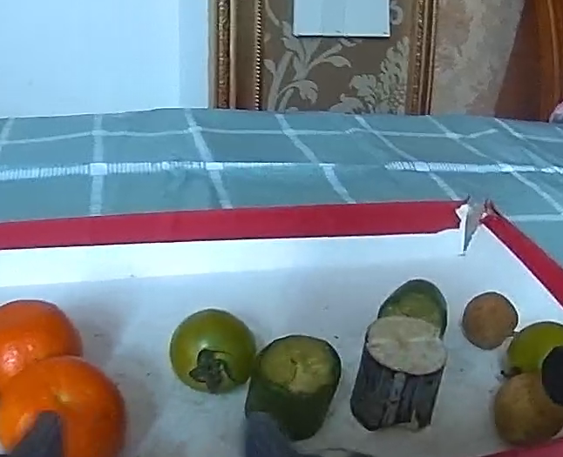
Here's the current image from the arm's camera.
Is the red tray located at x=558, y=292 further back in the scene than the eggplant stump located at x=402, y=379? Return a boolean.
true
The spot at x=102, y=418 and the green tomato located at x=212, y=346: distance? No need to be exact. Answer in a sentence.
The spot at x=102, y=418 and the green tomato located at x=212, y=346 are 2 in apart.
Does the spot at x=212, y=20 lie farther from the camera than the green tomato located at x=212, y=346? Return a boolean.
true
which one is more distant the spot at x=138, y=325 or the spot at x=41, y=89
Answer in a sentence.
In this photo, of the spot at x=138, y=325 and the spot at x=41, y=89, the more distant one is the spot at x=41, y=89.
